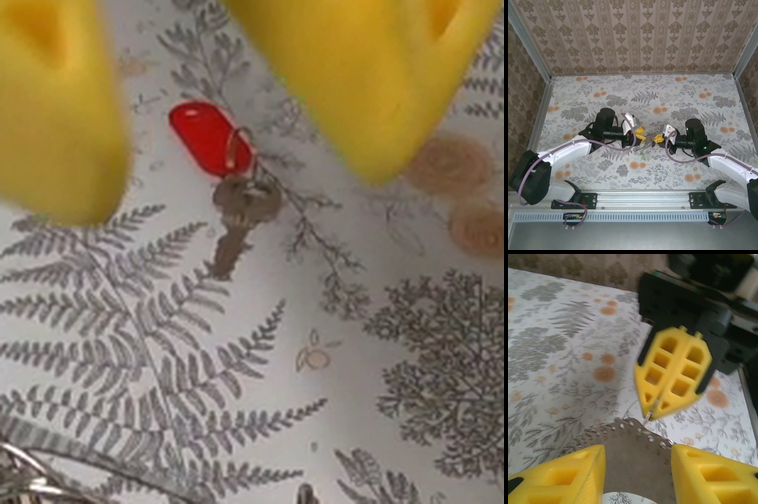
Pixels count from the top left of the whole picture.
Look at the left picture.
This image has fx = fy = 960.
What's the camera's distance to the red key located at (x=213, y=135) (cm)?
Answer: Estimated at 38.3 centimetres.
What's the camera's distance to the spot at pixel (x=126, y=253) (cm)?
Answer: Estimated at 33.8 centimetres.
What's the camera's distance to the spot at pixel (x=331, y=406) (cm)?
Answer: Estimated at 29.2 centimetres.
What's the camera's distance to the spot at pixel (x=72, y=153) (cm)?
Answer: Estimated at 8.6 centimetres.
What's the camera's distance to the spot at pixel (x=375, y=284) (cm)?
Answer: Estimated at 33.1 centimetres.
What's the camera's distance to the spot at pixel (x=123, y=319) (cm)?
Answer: Estimated at 31.5 centimetres.
